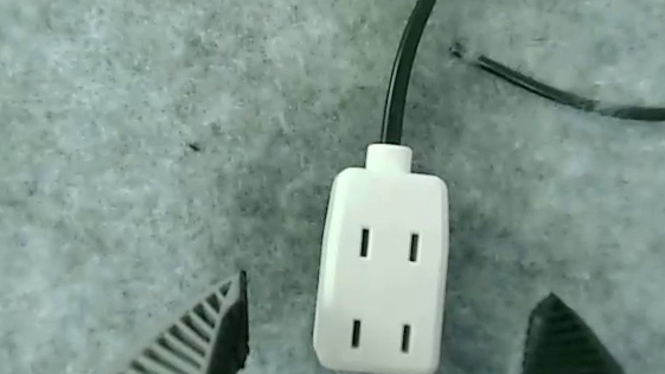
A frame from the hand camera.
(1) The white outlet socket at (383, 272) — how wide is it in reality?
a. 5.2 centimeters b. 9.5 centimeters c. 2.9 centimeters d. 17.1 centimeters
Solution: c. 2.9 centimeters
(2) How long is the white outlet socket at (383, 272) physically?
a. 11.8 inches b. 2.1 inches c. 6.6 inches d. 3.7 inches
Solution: b. 2.1 inches
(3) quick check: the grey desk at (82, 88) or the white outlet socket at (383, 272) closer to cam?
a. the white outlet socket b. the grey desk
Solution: a. the white outlet socket
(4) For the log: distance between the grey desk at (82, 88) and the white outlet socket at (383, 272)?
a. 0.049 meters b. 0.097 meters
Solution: b. 0.097 meters
